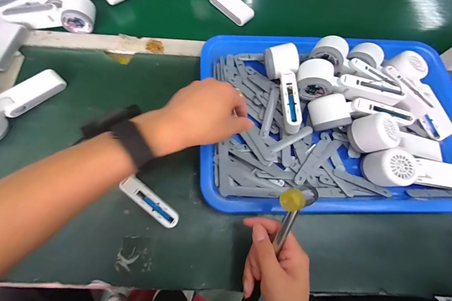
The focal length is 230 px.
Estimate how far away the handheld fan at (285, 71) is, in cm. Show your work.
Edges: (278, 45), (292, 134)
True size ≈ 15.9 cm
Size in the image = √((292 − 278)² + (134 − 45)²) = 90 px
Depth = focal length × true size ÷ size in the image = 230 × 15.9 ÷ 90 = 40.6 cm
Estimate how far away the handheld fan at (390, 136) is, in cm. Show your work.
Edges: (347, 133), (439, 143)
True size ≈ 15.2 cm
Size in the image = √((439 − 347)² + (143 − 133)²) = 93 px
Depth = focal length × true size ÷ size in the image = 230 × 15.2 ÷ 93 = 37.6 cm
